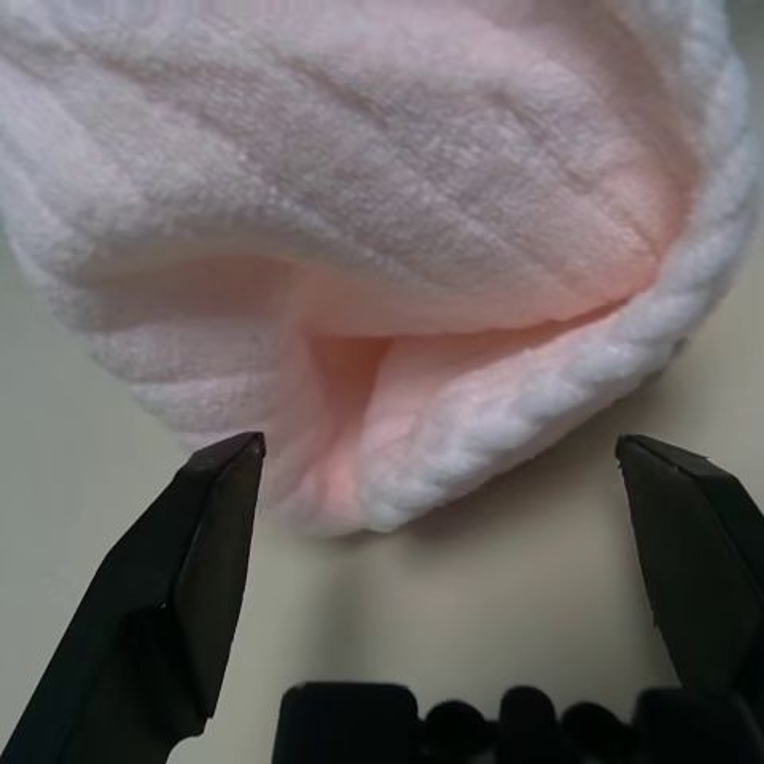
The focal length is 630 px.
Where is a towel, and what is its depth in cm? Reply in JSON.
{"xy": [387, 234], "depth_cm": 10.4}
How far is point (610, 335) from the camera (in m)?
0.107
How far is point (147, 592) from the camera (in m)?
0.077
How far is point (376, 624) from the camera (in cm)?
16.1
